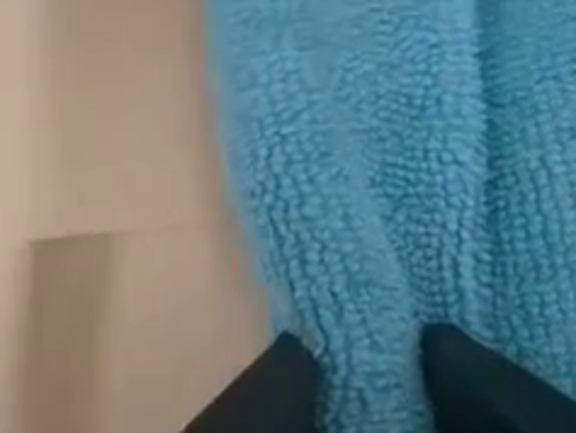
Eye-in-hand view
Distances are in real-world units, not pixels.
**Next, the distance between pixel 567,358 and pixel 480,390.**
0.027 m

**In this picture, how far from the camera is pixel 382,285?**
0.104 m

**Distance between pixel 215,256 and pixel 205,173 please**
0.012 m

